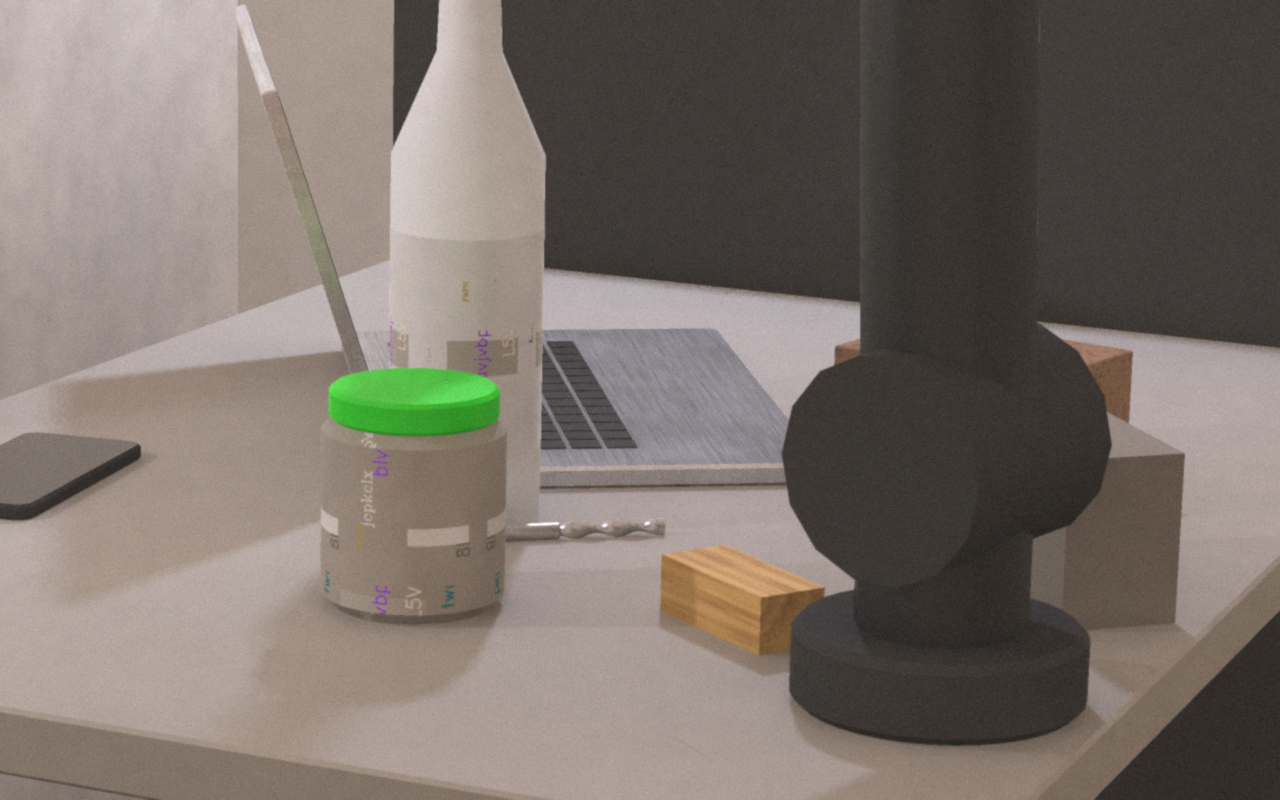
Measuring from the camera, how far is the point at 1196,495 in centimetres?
195.0

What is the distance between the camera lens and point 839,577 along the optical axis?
5.841ft

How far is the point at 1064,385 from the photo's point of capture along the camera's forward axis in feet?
5.126

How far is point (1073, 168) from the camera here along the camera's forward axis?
7.691 ft

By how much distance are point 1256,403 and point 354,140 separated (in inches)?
123.89

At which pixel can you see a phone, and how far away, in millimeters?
[55, 469], 1914 millimeters

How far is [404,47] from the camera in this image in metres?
2.518

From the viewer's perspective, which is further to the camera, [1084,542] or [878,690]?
[1084,542]

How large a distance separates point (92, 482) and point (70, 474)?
14 millimetres

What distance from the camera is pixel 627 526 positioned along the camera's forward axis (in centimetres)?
184.1

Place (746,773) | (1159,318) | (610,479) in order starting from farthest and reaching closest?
(1159,318) → (610,479) → (746,773)

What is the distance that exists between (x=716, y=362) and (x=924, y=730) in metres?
0.672

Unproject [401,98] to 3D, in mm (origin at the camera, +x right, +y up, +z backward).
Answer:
(-162, 205, -2527)

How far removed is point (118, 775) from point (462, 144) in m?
0.398

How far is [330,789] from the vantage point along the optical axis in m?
1.498

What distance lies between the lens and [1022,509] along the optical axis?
1.536 meters

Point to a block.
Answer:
[735, 596]

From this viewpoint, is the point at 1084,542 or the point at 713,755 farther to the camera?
the point at 1084,542

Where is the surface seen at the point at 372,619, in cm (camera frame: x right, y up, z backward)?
(-12.2, -10.0, -169.0)
